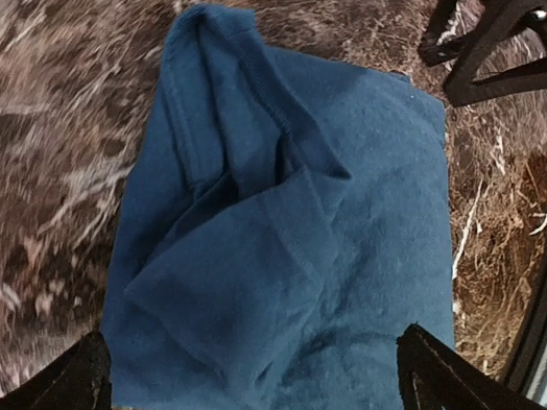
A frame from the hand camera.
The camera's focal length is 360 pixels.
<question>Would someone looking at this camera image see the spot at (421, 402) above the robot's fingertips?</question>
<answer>no</answer>
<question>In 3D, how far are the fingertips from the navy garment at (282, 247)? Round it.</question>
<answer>8 cm</answer>
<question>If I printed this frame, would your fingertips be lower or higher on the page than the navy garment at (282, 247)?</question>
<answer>lower</answer>
